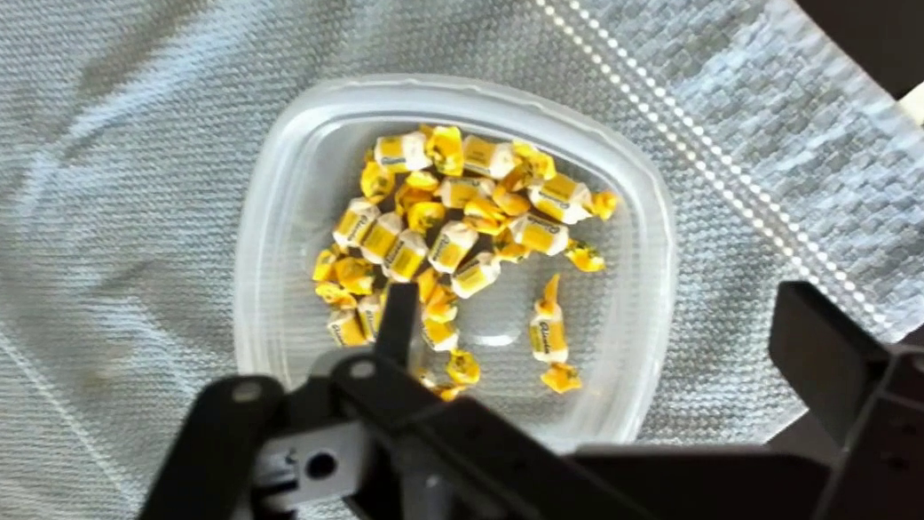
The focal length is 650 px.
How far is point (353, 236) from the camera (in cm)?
29.7
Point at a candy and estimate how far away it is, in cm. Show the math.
Position in the image: (452, 246)
Opposite edges: (435, 267), (466, 225)
Apparent span = √((466 - 435)² + (267 - 225)²) = 52 px
Actual span ≈ 2.4 cm
Depth = focal length · actual span / apparent span = 650 · 2.4 / 52 = 30.0 cm
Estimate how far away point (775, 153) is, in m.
0.26
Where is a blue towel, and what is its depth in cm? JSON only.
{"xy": [130, 193], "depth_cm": 34.1}
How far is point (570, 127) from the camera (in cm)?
22.8
